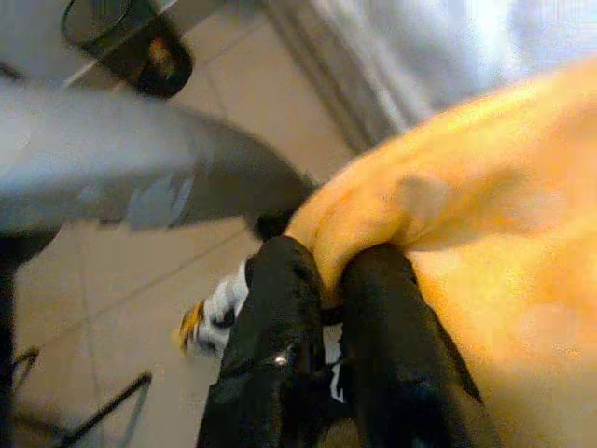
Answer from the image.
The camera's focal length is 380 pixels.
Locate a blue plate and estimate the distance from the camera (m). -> no blue plate visible
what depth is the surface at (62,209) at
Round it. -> 0.24 metres
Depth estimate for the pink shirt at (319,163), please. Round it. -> not in view
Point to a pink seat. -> not visible
